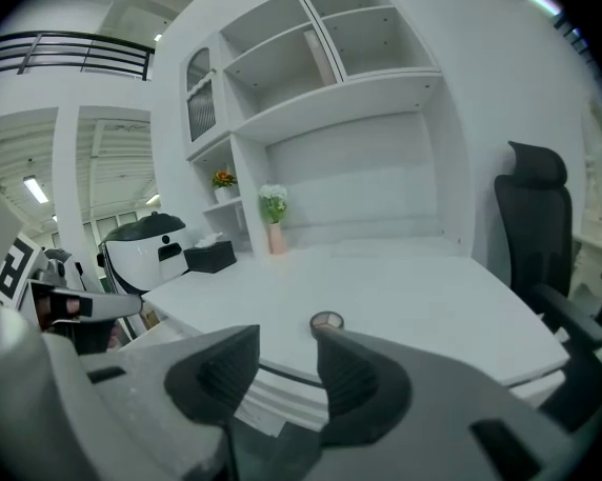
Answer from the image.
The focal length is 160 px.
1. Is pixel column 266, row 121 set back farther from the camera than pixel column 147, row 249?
no
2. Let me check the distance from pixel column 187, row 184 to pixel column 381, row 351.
About 1371 millimetres, straight-line.
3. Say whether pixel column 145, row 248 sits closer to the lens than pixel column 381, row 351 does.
no
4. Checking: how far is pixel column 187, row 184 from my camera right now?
1000 millimetres or so.
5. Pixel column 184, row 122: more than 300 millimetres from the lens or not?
yes
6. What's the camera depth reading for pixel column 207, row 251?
It's roughly 515 millimetres from the lens.
